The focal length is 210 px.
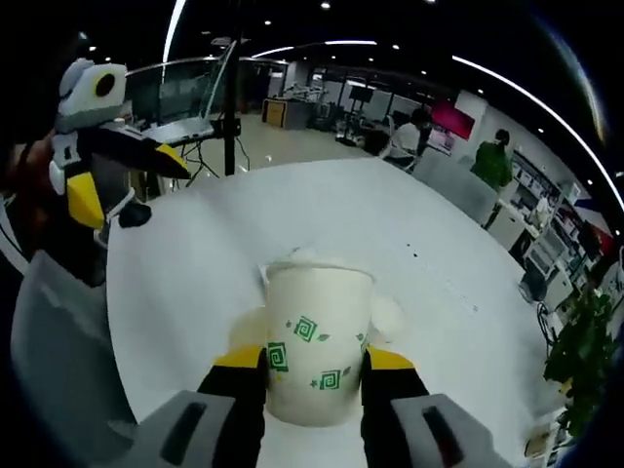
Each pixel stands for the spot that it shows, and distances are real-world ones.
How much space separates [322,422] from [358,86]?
4.41 metres

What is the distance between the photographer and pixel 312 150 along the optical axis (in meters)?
3.15

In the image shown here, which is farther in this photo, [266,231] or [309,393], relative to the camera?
[266,231]

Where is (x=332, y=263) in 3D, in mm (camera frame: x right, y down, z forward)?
(9, 6, 93)

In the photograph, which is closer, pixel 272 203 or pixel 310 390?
pixel 310 390

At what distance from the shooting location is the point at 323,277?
91 mm

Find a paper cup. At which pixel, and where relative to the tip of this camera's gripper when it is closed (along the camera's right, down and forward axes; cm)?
(318, 339), offset (-0.9, -1.6, -4.4)

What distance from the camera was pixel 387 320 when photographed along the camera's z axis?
21.0cm

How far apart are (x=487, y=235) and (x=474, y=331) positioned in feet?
2.06

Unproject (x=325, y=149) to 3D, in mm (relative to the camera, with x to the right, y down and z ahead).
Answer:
(224, -1782, 3305)

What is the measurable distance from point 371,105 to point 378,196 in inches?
202.17

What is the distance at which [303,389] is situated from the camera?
0.08m

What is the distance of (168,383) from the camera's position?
0.545 feet

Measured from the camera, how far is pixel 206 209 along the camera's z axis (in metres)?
0.42

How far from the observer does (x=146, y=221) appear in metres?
0.35

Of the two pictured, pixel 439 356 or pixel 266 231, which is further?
pixel 266 231

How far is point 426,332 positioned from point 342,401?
0.29 metres

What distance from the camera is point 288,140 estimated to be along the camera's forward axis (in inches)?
132.90
